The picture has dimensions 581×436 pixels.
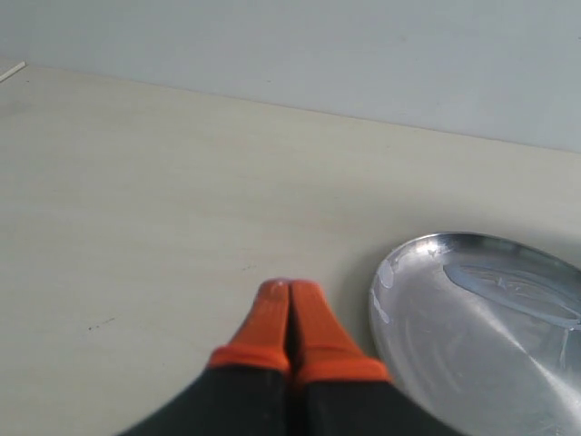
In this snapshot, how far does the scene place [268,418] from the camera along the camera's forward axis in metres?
0.062

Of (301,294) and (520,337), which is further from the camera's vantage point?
(520,337)

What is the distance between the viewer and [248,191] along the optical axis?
1.532 ft

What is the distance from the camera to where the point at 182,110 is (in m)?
0.599

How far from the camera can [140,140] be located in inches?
20.36

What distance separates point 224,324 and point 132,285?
78mm

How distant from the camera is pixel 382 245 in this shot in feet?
1.399

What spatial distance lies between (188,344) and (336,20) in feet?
1.517

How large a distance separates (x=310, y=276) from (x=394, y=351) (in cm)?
9.3

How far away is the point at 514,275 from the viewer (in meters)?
0.411

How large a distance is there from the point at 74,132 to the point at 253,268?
11.21 inches

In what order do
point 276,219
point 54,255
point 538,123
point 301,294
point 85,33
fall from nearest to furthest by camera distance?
point 301,294 → point 54,255 → point 276,219 → point 85,33 → point 538,123

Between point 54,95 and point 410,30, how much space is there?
0.471 meters

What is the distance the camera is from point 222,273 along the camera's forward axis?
1.194 ft

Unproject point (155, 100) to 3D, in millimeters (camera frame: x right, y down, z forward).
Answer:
(-181, -133, 612)

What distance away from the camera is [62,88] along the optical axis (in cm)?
59.5

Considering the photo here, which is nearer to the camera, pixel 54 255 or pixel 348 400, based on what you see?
pixel 348 400

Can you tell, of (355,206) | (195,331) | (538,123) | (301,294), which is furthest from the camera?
(538,123)

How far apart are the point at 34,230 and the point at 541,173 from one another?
23.82 inches

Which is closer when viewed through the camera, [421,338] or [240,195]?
[421,338]

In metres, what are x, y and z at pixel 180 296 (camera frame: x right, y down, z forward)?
(-0.082, 0.074, 0.338)

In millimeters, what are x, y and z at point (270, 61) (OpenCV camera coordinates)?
(-25, -192, 628)

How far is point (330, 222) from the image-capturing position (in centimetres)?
44.4
